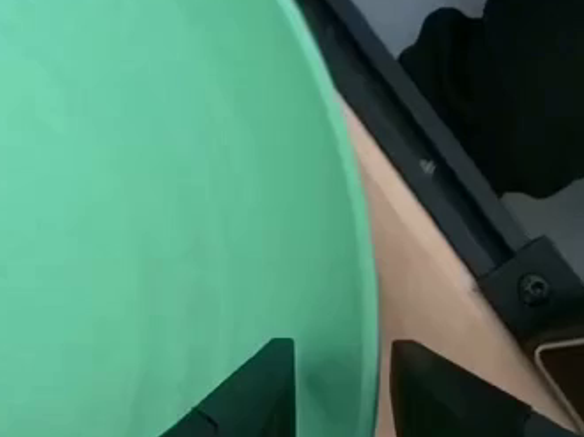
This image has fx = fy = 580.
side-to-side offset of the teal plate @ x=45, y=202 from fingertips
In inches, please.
My estimate is 2.9 inches left.
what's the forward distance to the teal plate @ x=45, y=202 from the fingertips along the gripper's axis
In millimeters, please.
47 millimeters along the approach axis.
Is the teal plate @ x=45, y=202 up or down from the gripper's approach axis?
It's up.
